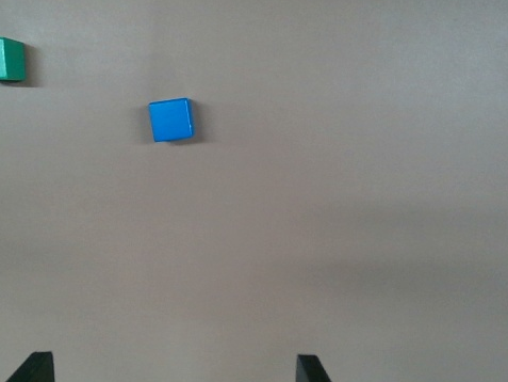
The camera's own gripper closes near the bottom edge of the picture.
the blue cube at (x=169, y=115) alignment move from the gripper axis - 3.3 cm left / 14.1 cm up
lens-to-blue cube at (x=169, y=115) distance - 52.2 cm
